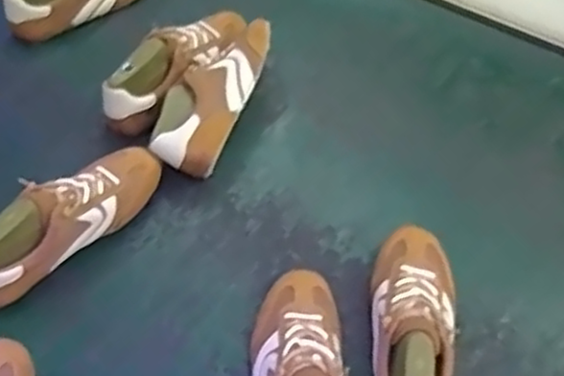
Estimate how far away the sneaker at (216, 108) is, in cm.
89.5
